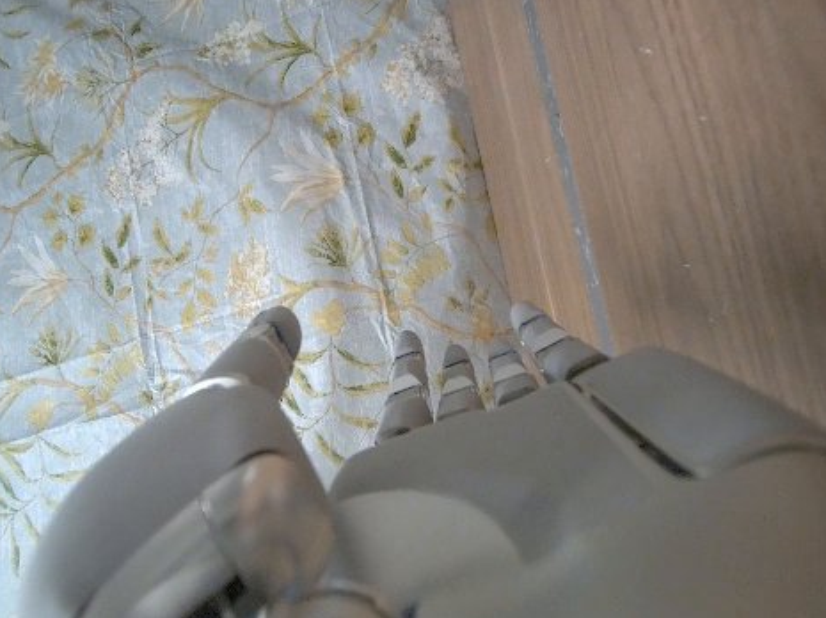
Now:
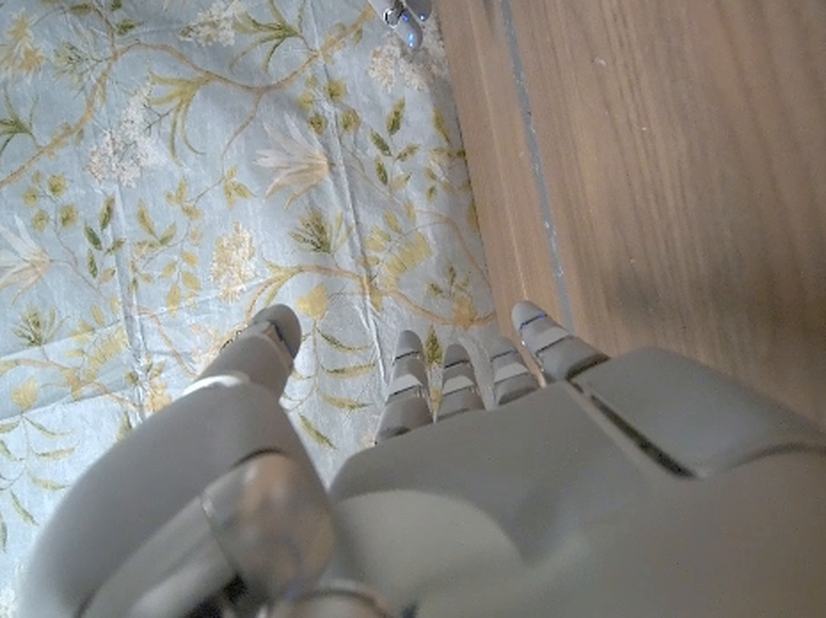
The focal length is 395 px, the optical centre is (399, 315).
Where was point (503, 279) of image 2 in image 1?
[526, 291]
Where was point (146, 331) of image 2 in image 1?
[161, 348]
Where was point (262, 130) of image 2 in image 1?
[276, 145]
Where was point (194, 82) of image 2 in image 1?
[210, 100]
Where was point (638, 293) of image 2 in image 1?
[694, 302]
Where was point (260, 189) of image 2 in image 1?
[275, 204]
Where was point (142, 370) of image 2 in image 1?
[157, 388]
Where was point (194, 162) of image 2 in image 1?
[210, 179]
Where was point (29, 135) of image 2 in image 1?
[50, 157]
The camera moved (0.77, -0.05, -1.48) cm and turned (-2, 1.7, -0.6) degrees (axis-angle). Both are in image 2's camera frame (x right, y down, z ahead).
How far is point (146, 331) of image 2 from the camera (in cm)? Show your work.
Match in image 1: (161, 348)
Lens distortion: small
With the camera's turn undone = (161, 348) rotated by (2, -1.7, 0.6) degrees = (145, 332)
Parallax in x = 145 - 146 = -1 px, too small to triangulate
Estimated depth ≈ 54.5 cm
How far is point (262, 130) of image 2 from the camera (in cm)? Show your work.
Match in image 1: (276, 145)
Lens distortion: small, but non-square pixels can throw off triangulation
Estimated depth ≈ 54.2 cm
